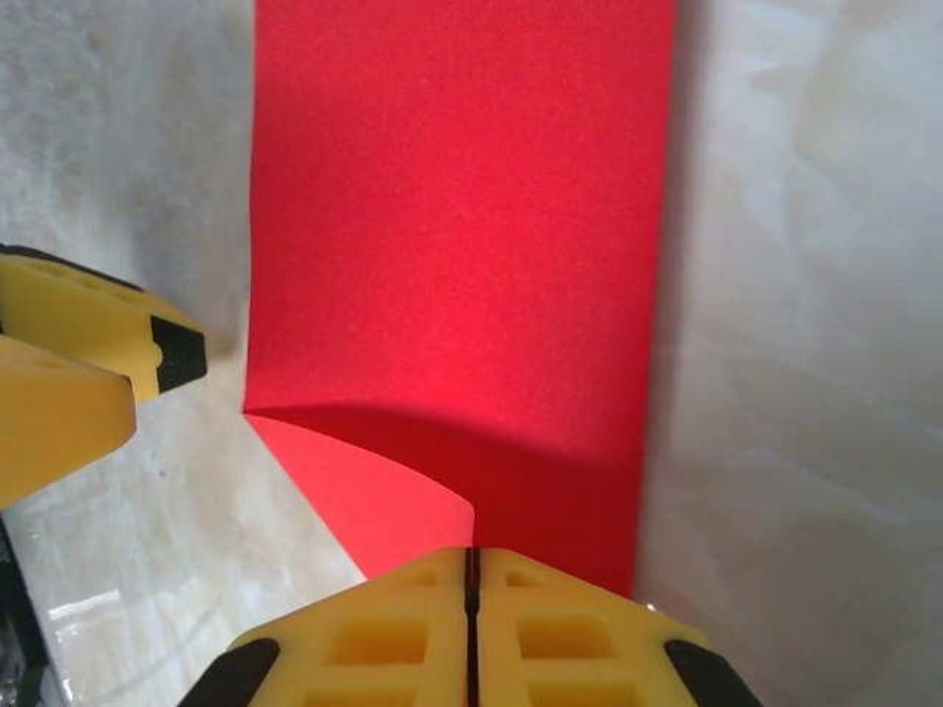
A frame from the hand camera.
**Question:** What is the red paper at (460, 155)'s position relative to the fingertips, in the tool frame? Answer in mm.
**Answer:** Left: 3 millimetres, then up: 58 millimetres, then forward: 57 millimetres.

